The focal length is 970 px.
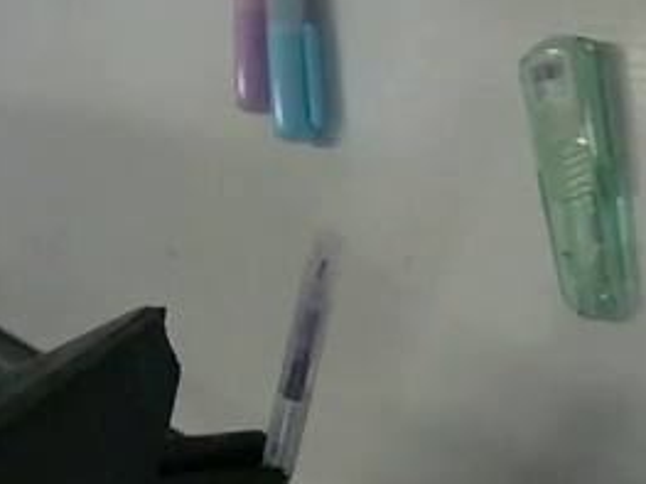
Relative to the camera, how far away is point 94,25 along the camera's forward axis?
53.3 cm

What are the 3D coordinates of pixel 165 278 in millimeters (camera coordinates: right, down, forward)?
(-73, 17, 481)

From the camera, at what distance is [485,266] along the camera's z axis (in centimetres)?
31.9

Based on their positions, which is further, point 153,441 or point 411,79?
point 411,79

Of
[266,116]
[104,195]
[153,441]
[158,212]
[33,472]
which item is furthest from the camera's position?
[104,195]

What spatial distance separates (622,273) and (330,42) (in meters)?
0.161

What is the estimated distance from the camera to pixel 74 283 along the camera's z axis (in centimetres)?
55.6

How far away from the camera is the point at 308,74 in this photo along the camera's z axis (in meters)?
0.372

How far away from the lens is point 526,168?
0.996 ft

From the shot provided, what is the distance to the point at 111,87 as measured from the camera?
1.705 feet

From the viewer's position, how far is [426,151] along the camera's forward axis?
0.339 m

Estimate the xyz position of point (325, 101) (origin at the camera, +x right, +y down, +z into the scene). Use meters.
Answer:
(0.002, -0.054, 0.376)

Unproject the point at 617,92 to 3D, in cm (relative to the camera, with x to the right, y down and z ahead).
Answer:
(8.7, -4.4, 27.5)

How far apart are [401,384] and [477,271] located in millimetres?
57

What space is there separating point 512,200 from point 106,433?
20.3 cm

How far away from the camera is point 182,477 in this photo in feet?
0.900

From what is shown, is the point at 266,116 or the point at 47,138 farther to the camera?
the point at 47,138

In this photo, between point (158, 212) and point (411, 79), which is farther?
point (158, 212)

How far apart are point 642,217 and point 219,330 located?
0.744 feet

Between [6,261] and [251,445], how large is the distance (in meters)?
0.384

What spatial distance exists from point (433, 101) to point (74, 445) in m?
0.238

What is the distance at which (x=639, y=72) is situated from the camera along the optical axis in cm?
26.9

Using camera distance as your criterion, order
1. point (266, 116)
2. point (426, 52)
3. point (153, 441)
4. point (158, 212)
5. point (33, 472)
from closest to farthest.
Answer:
point (33, 472) → point (153, 441) → point (426, 52) → point (266, 116) → point (158, 212)
